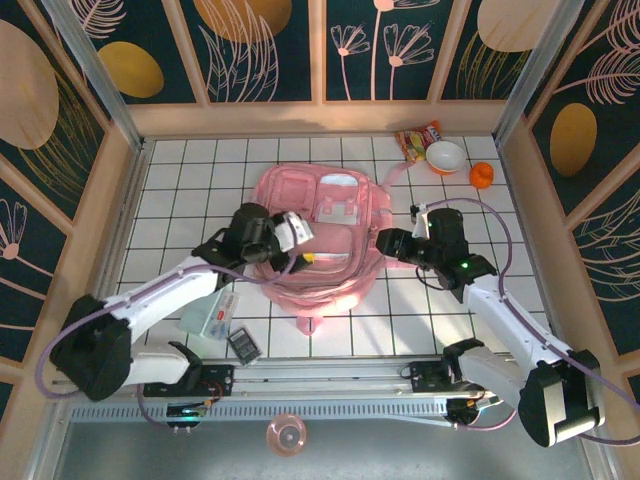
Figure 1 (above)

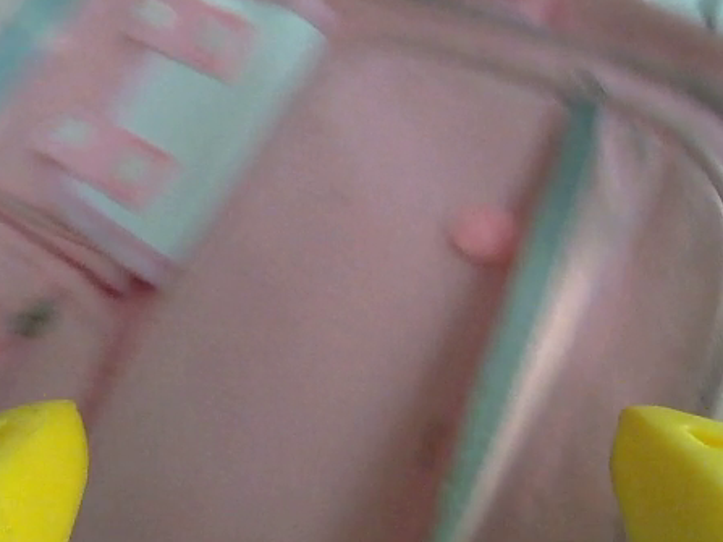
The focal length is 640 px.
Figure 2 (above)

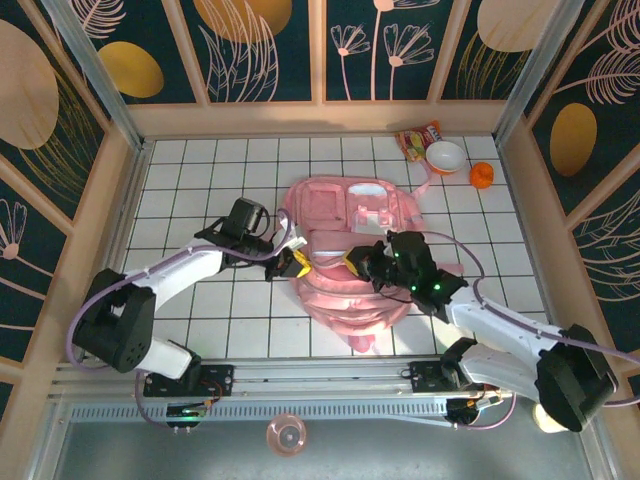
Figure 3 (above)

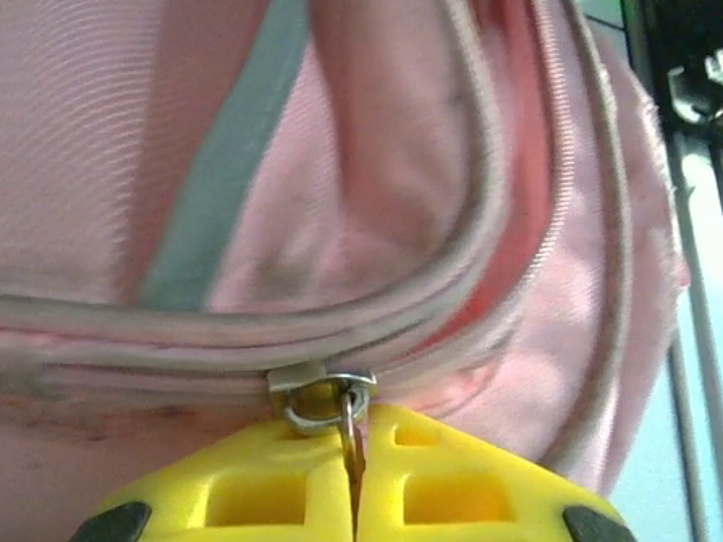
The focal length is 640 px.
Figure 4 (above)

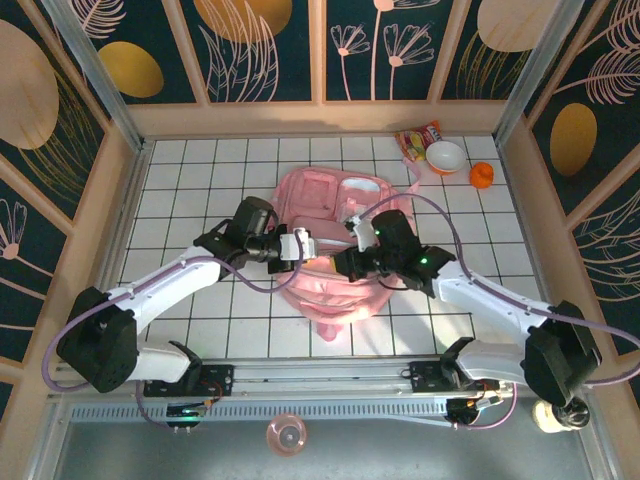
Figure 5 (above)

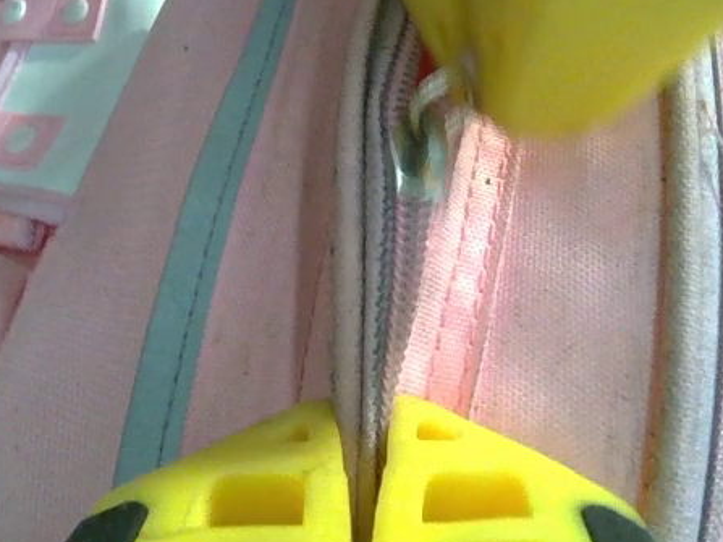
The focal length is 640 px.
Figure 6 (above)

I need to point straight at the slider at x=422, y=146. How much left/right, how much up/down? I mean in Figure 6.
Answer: Shift 11 millimetres to the right and 37 millimetres up.
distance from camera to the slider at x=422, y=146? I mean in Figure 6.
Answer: 97 millimetres from the camera.
